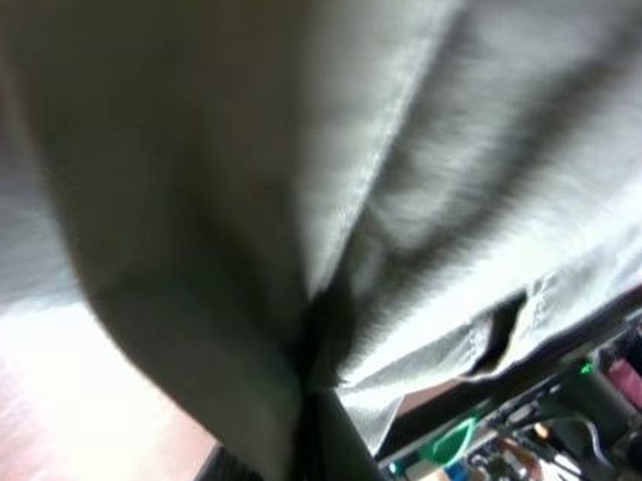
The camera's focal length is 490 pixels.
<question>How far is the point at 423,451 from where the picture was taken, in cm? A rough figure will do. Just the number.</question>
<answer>40</answer>
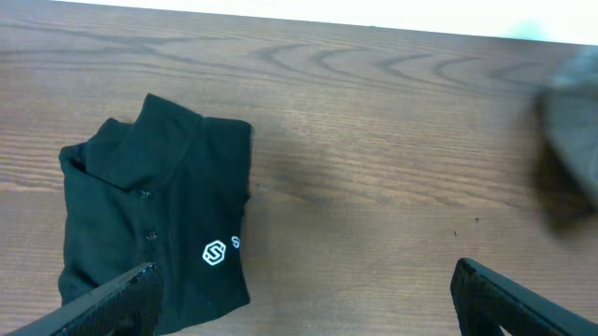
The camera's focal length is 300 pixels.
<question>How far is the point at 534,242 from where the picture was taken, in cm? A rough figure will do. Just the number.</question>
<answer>37</answer>
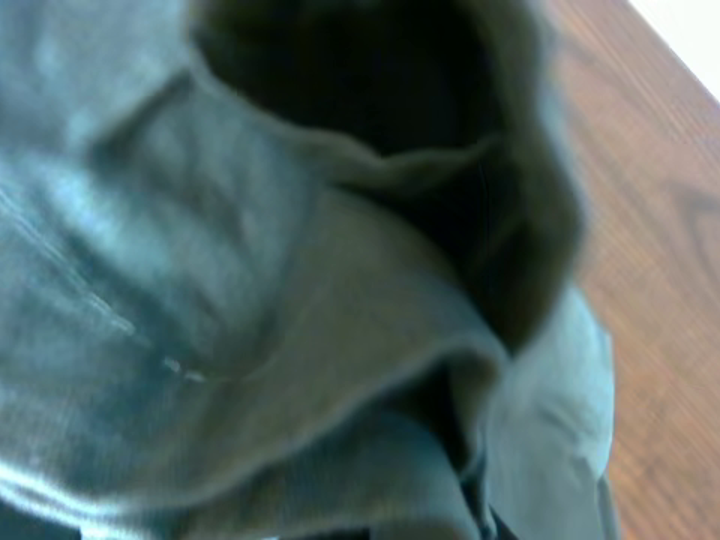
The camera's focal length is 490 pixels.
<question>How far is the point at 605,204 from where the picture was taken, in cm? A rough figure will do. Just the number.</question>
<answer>35</answer>
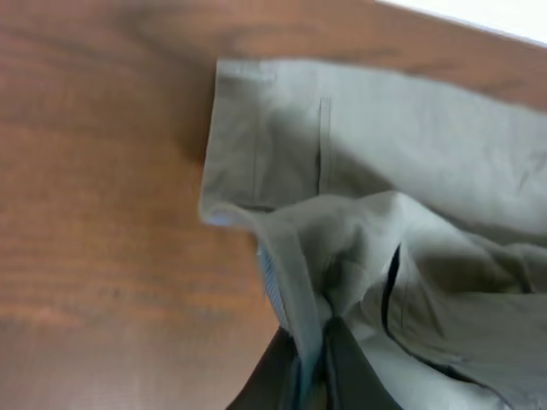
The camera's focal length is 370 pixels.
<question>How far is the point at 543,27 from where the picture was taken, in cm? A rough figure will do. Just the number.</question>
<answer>46</answer>
